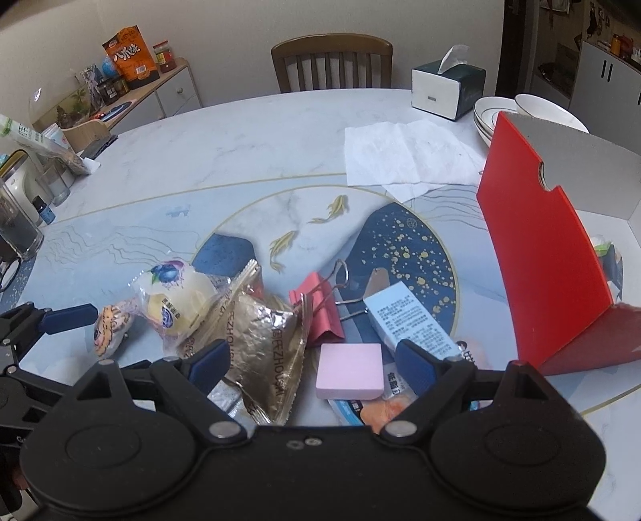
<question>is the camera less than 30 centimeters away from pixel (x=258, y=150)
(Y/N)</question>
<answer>N.</answer>
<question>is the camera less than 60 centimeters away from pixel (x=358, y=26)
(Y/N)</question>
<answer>N.</answer>
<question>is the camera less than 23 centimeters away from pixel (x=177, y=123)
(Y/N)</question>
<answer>N.</answer>
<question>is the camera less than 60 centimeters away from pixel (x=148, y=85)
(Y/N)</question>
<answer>N.</answer>
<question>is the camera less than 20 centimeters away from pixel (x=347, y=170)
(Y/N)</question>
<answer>N.</answer>
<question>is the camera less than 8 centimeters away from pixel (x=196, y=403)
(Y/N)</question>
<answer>Y.</answer>
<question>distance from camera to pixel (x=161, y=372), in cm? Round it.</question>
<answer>About 8 centimeters.</answer>
